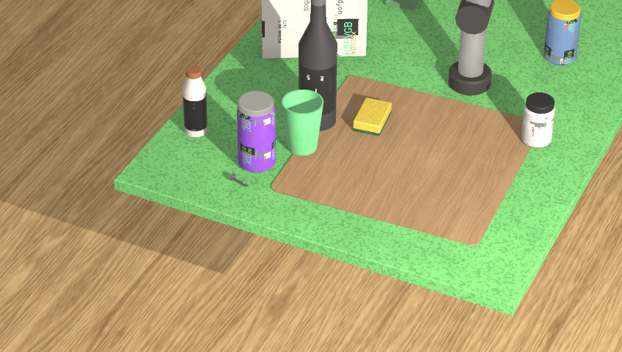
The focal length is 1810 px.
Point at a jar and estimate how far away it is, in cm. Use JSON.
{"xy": [256, 131], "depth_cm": 346.9}
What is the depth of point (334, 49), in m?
3.54
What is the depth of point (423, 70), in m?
3.81
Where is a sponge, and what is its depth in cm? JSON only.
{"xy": [372, 116], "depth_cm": 363.6}
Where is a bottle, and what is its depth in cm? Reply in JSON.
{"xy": [194, 103], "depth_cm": 357.4}
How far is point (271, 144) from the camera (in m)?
3.50
